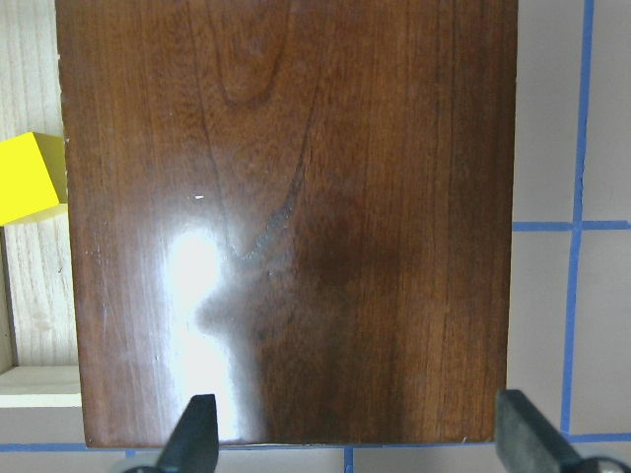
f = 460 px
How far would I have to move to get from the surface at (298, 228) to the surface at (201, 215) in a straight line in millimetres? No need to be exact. 56
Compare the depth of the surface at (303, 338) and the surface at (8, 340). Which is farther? surface at (8, 340)
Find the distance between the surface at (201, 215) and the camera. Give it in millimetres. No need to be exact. 265
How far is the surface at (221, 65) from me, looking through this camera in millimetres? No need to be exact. 256
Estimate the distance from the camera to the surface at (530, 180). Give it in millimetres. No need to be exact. 477
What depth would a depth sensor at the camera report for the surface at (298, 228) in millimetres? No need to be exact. 267
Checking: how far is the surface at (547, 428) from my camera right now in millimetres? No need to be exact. 119
